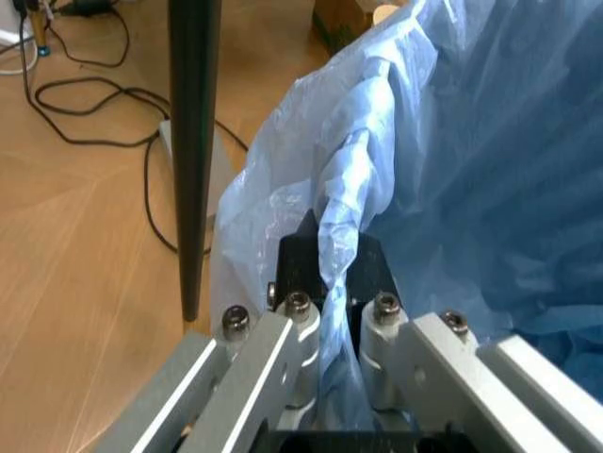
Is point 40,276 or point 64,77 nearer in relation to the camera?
point 40,276

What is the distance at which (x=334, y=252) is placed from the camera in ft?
0.31

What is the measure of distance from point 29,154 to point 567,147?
0.93 metres

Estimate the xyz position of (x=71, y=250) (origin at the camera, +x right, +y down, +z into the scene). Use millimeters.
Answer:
(-470, 33, 622)

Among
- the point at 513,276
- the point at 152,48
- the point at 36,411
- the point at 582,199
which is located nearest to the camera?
the point at 582,199

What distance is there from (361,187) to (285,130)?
0.06m

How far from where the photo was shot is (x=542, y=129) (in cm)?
16.5

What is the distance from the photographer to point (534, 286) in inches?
7.54

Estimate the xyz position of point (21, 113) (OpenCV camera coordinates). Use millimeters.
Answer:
(-667, -206, 725)

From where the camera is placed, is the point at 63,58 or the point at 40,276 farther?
the point at 63,58

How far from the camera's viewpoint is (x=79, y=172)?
702mm

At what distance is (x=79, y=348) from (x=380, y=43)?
65.4cm

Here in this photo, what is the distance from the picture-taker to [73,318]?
573 mm

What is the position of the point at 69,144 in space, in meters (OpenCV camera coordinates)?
(-0.551, -0.150, 0.723)

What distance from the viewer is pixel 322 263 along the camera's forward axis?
9.6 centimetres

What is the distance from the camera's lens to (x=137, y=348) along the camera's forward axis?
0.58 meters

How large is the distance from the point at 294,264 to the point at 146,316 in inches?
23.76

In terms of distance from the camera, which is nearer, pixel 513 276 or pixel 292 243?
pixel 292 243

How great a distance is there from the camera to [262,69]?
1048 mm

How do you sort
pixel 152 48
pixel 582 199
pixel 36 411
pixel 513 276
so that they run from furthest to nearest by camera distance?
pixel 152 48 > pixel 36 411 > pixel 513 276 > pixel 582 199

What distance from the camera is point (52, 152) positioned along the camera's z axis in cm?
70.4

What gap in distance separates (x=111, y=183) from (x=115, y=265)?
0.548ft

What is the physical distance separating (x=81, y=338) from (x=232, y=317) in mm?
623
